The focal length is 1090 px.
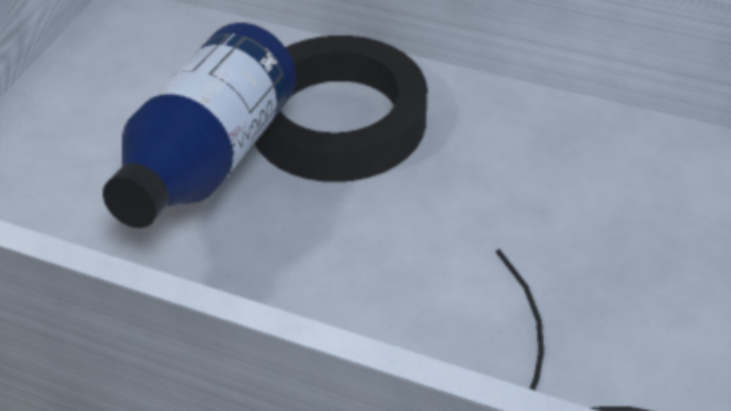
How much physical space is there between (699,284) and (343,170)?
0.679ft

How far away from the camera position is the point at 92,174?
2.148 feet

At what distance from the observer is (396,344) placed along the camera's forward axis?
0.56m

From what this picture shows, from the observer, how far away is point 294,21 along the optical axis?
0.75 metres

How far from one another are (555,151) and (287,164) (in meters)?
0.16

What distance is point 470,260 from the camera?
60.4 cm

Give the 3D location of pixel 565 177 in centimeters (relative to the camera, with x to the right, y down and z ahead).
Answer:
(11.7, -1.6, 64.9)

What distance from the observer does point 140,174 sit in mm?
524

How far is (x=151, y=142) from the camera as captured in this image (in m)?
0.54

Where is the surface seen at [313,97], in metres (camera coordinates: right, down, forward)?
(-0.034, -0.070, 0.702)

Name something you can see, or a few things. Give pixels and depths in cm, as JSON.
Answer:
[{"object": "bottle", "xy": [199, 124], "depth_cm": 54.6}]

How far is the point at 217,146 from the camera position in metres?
0.55

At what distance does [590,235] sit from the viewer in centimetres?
61.6
